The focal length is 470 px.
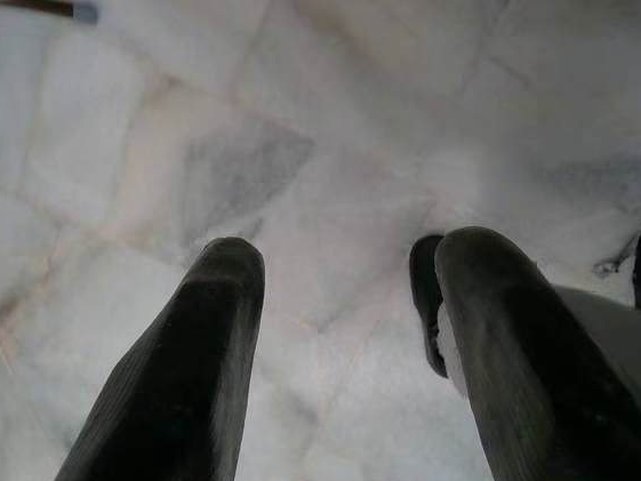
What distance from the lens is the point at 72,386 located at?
0.728 meters

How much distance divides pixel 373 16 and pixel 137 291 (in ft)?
1.679

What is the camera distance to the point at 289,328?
663 millimetres

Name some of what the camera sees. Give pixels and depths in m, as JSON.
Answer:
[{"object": "pale tiled floor", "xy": [294, 135], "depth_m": 0.642}]

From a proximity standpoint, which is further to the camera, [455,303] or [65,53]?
[65,53]

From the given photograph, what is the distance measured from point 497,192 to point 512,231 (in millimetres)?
55

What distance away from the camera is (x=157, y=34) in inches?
25.81

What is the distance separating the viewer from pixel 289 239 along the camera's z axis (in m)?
0.650

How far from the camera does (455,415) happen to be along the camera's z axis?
0.652m

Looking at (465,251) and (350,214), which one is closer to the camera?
(465,251)

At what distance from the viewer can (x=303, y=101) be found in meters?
0.637

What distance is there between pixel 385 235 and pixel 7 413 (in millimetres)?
664

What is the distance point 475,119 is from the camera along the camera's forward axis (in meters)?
0.612

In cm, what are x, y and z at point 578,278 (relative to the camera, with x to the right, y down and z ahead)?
(34.0, 5.0, 61.4)

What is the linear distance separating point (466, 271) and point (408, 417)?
0.629m

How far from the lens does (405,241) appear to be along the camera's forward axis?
631 mm

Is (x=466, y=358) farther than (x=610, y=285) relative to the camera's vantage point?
No

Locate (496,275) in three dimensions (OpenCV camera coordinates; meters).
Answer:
(0.031, 0.006, 0.081)
